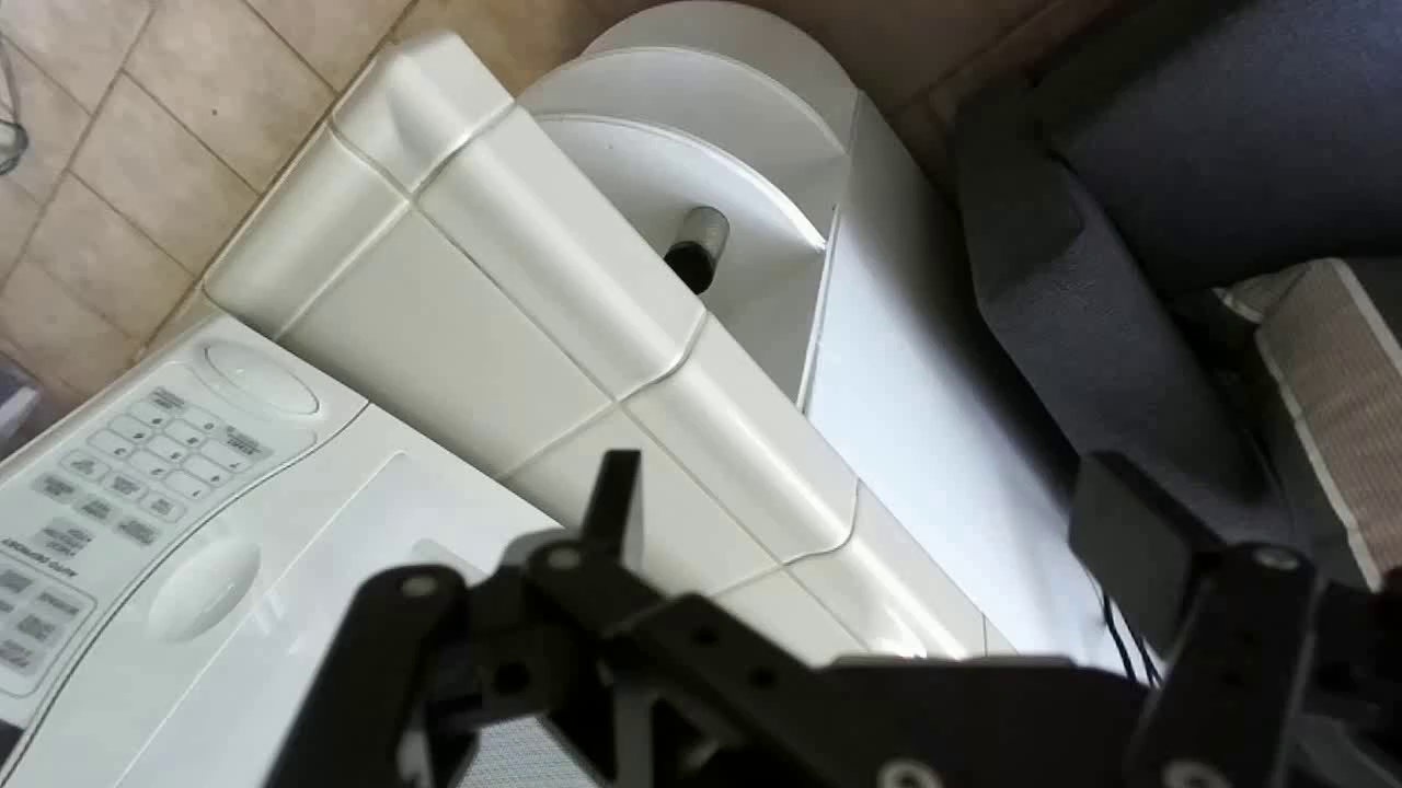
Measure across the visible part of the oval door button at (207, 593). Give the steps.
True size ≈ 3.0 cm
Opposite edges: (180, 566), (227, 613)
Size in pixels = √((227 − 180)² + (613 − 566)²) = 66 px
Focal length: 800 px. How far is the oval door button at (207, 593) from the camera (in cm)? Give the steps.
Distance from the camera = focal length × true size / size in pixels = 800 × 3.0 / 66 = 36.4 cm
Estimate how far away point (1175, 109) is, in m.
0.749
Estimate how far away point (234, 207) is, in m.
1.607
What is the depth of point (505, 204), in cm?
40.3
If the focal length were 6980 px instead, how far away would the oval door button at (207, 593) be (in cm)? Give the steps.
Distance from the camera = focal length × true size / size in pixels = 6980 × 3.0 / 66 = 317.3 cm
